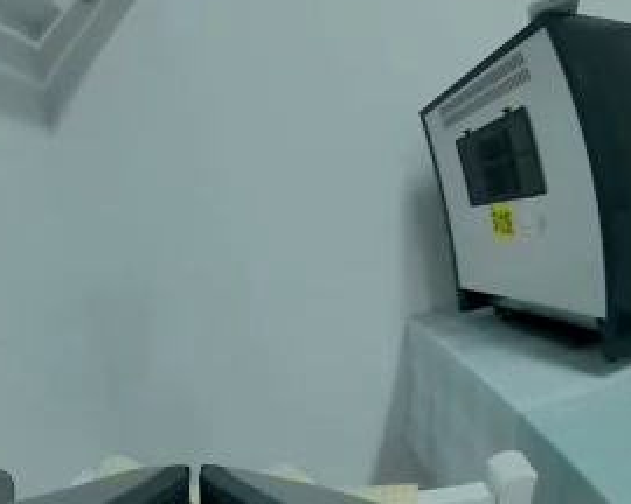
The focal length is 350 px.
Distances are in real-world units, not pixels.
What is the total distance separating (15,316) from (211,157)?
0.69 meters

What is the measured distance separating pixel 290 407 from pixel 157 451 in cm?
49.3

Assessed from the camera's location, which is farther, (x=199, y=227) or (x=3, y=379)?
(x=199, y=227)

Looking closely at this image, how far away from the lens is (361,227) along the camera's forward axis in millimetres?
977

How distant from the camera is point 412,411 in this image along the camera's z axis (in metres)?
0.94

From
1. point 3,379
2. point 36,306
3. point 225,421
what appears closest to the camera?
point 3,379

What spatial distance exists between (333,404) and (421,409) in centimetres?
25.6

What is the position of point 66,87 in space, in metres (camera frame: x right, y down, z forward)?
(-0.778, -0.589, 0.938)

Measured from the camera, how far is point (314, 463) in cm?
99.2

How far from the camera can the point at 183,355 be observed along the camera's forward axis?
98.0cm

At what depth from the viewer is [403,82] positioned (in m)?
0.97

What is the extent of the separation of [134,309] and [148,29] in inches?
35.40

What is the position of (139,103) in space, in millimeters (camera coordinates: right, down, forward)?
(-503, -470, 950)

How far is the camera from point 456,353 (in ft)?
2.20

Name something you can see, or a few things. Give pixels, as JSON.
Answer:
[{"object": "chair post", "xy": [510, 479]}]

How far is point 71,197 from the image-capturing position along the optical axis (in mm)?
951

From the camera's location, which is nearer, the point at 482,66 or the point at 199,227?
the point at 482,66

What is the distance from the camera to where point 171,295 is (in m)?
0.97
